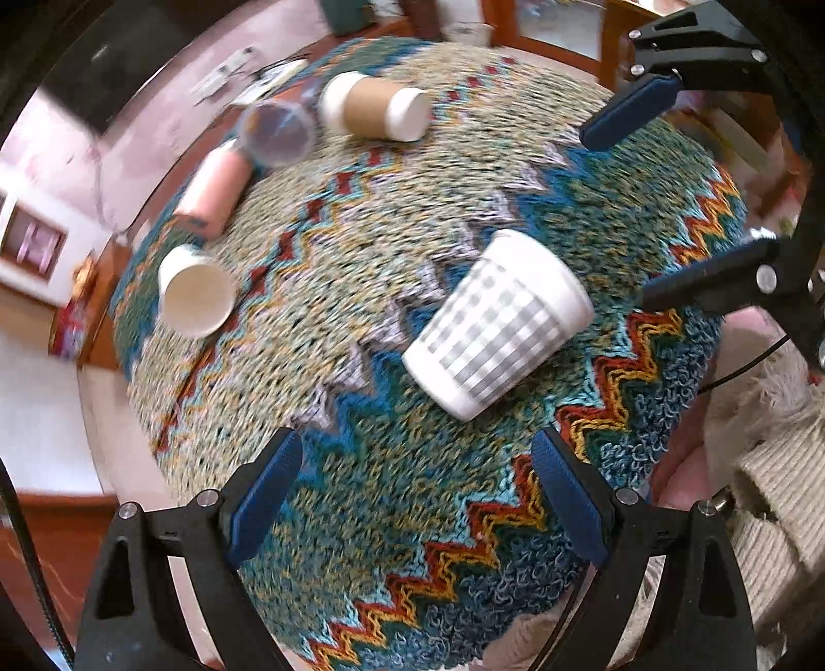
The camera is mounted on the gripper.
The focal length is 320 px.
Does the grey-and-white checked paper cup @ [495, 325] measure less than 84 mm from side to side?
yes
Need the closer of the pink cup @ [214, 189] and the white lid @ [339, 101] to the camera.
the white lid
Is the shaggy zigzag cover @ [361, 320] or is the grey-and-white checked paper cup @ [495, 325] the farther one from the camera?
the shaggy zigzag cover
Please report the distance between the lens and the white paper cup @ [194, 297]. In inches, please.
8.9 in
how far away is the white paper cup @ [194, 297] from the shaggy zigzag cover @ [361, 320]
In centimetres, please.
15.5 cm
